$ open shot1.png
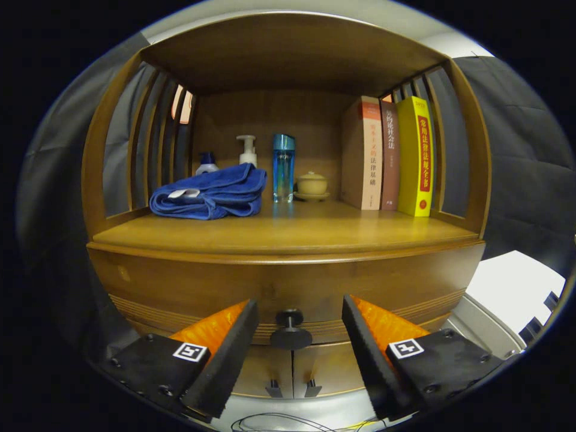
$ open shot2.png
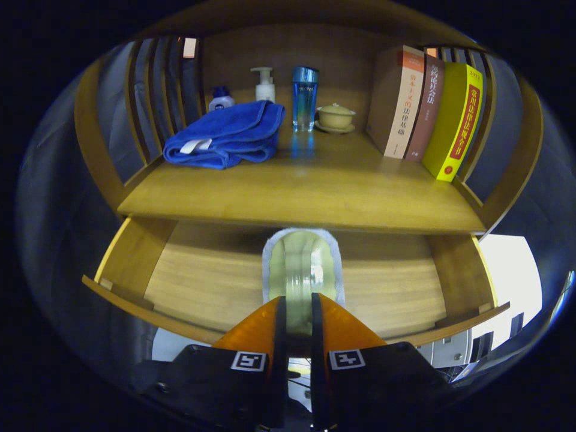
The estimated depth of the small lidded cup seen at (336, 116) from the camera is 34.8 cm.
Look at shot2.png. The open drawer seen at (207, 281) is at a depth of 27.6 cm.
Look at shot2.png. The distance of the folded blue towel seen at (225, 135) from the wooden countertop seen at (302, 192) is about 15.5 cm.
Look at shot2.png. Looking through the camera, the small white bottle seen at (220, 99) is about 36.3 cm away.
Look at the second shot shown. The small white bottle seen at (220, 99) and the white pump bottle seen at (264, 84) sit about 10.9 cm from each other.
